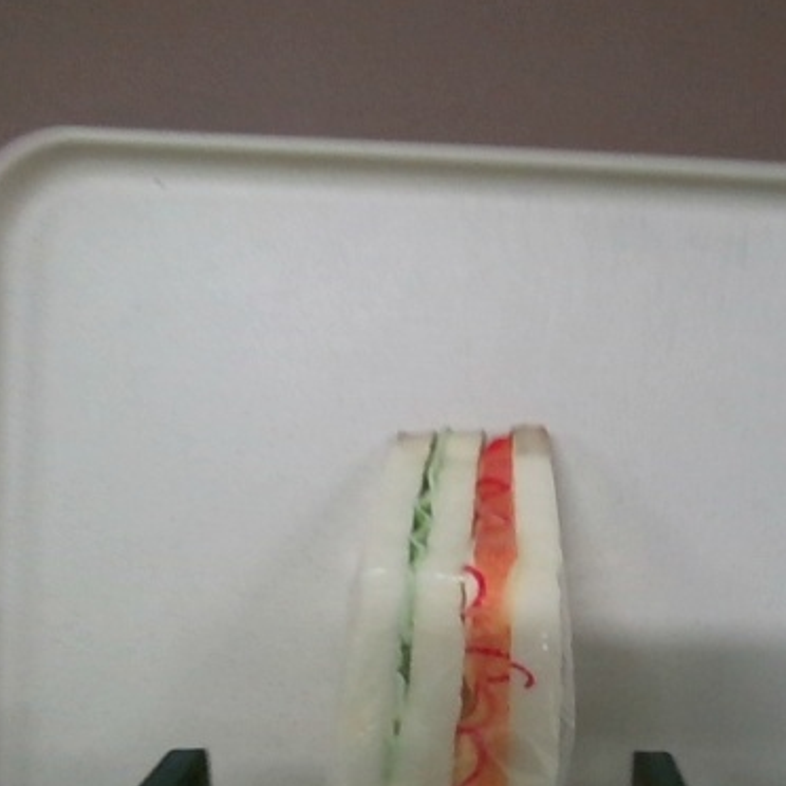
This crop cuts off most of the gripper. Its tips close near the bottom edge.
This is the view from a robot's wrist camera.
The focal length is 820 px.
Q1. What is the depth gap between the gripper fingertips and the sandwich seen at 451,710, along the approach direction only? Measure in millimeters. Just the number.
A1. 11

